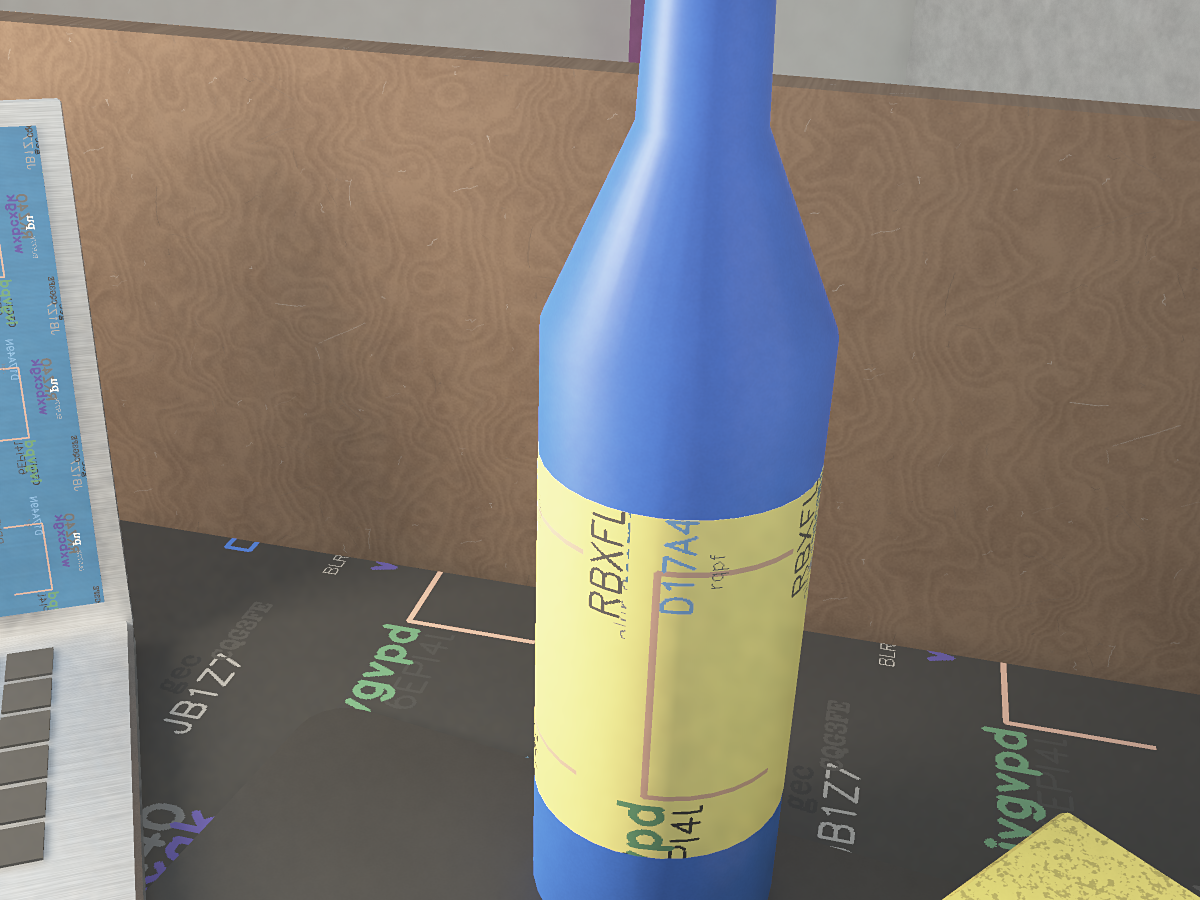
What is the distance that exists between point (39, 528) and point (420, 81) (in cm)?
22.1

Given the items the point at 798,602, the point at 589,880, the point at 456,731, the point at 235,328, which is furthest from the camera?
the point at 235,328

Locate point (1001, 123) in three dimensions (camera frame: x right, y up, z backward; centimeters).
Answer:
(14.1, 11.5, -47.0)

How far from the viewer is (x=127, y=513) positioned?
64.5 centimetres

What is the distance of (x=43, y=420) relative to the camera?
48.9 centimetres

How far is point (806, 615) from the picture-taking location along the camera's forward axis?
580 millimetres

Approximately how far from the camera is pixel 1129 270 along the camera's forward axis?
1.583 ft

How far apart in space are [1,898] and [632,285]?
0.858 ft

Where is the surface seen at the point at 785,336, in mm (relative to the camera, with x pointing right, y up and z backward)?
(43, 27, -313)

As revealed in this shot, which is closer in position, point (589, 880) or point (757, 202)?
point (757, 202)

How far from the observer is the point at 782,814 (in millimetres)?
453

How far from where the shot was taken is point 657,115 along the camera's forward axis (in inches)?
12.01

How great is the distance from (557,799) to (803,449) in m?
0.131

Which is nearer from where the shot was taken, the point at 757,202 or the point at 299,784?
the point at 757,202

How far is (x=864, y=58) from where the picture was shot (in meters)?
3.728

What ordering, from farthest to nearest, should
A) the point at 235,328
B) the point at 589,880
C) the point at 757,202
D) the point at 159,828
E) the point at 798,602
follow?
the point at 235,328 → the point at 159,828 → the point at 589,880 → the point at 798,602 → the point at 757,202

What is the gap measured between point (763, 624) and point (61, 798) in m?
0.239

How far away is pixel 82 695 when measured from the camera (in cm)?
47.4

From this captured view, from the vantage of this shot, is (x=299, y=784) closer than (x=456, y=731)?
Yes

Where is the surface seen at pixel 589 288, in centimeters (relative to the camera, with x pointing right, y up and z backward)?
(-0.2, 3.8, -31.7)

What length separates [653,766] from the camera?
360 mm

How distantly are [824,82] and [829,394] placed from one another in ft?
0.655

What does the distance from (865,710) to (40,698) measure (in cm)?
29.9
